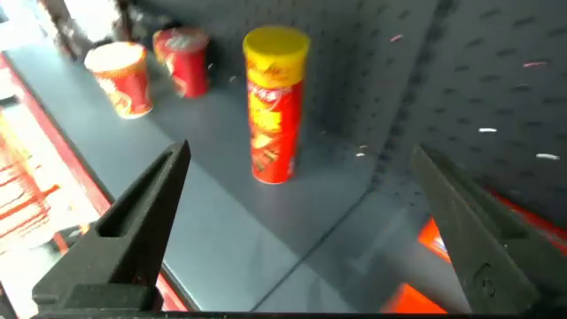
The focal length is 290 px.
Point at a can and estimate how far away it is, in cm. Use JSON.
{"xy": [276, 44], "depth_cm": 31.5}
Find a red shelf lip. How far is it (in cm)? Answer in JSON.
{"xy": [87, 182], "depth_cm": 45.6}
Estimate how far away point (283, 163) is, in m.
0.42
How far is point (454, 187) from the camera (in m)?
0.10
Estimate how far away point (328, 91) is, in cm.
42.9
